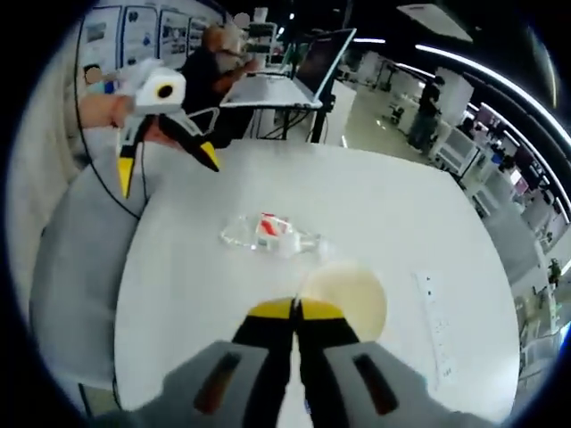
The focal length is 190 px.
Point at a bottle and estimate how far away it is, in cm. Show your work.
Position in the image: (264, 232)
Edges: (269, 252), (277, 216)
Size in pixels = √((277 - 269)² + (252 - 216)²) = 37 px
Physical size ≈ 5.7 cm
Depth = focal length · physical size / size in pixels = 190 · 5.7 / 37 = 29.3 cm
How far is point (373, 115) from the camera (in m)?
3.611
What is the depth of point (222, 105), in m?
0.377
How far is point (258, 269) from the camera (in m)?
0.286
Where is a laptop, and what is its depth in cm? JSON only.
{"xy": [266, 91], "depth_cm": 47.1}
